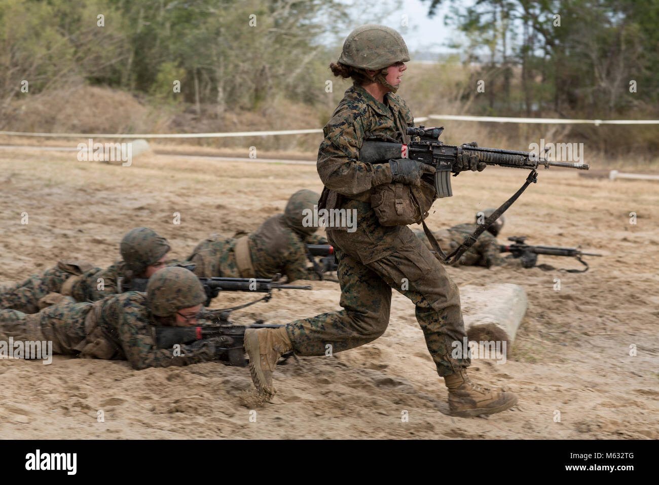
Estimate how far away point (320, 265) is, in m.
6.289
